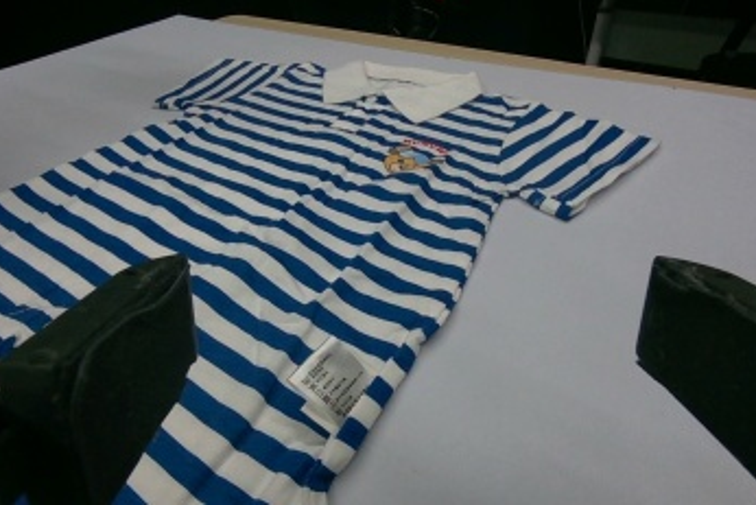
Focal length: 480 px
camera to the white label distance pls
(in cm)

17.1 cm.

In the real world, how wide is the white label? (in cm)

2.3 cm.

